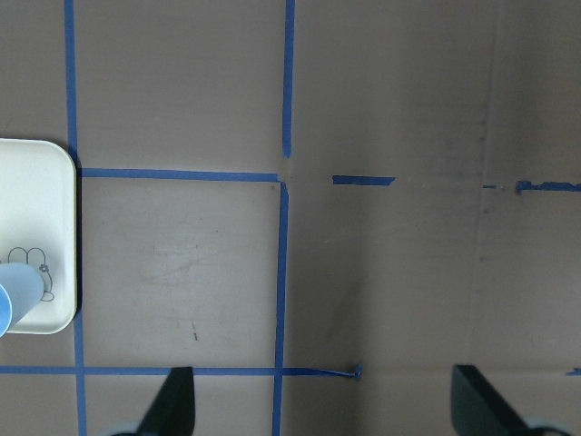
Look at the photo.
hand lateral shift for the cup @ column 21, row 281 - 29.8 cm left
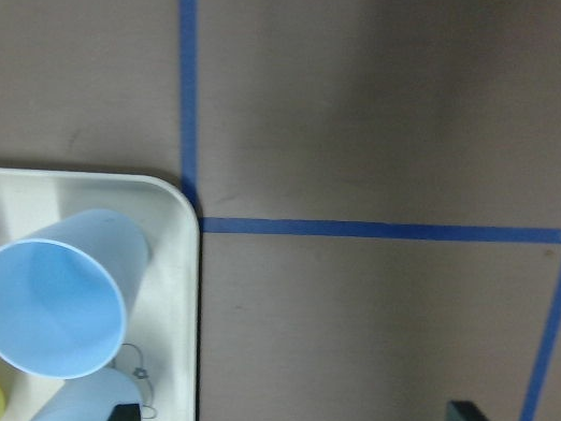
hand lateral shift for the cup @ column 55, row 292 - 12.9 cm left
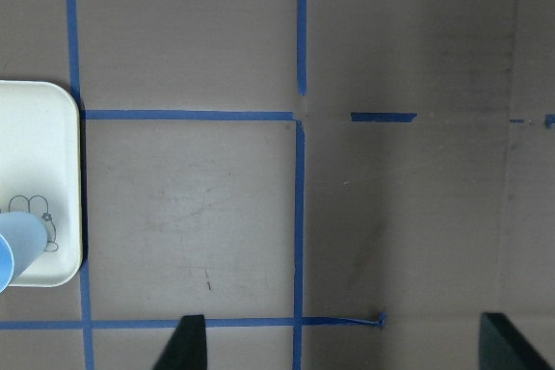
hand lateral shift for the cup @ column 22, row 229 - 29.9 cm left
